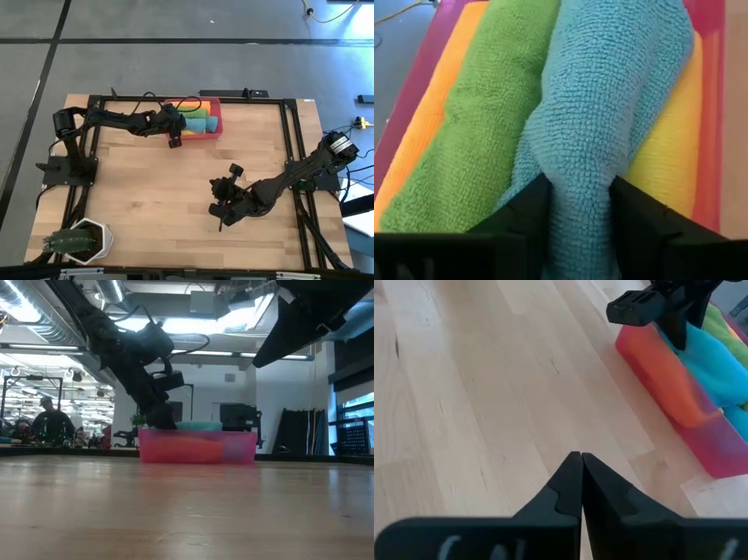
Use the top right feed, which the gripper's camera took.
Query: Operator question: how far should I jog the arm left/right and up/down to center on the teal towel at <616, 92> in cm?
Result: right by 1.3 cm / up by 4.0 cm
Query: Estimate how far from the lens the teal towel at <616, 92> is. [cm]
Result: 9.7 cm
